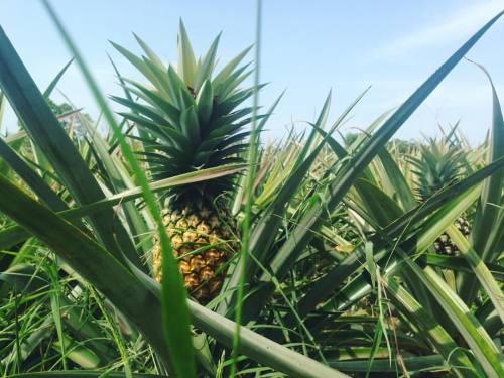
How far off is the pineapple at pixel 192,144 from whoever took this picture? Answer in inches.

about 34.7 inches

Can you tell how far the pineapple leaf at pixel 185,56 is from the camera? Answer in inches.

about 36.0 inches

I'd like the distance from the camera to the spot at pixel 171,219. Answer in inches.

about 35.1 inches

If you measured straight from the pineapple at pixel 192,144 to the spot at pixel 177,291 with a ruler, what would you get? Answer in inches.

about 18.9 inches

Range to the spot at pixel 113,280? Answer in inches.

about 21.3 inches

Estimate depth: the spot at pixel 152,318. Answer in inches.

about 22.3 inches

